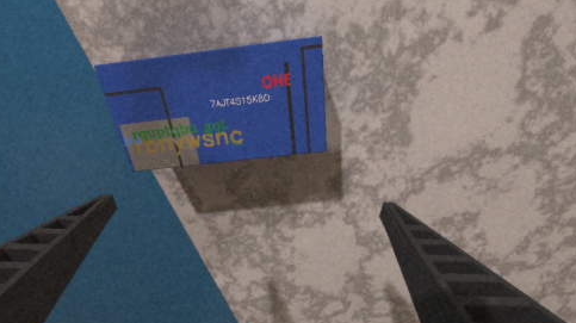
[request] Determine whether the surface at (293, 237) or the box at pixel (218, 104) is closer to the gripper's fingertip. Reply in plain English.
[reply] The box at pixel (218, 104) is nearest.
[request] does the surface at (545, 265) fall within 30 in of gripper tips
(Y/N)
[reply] Y
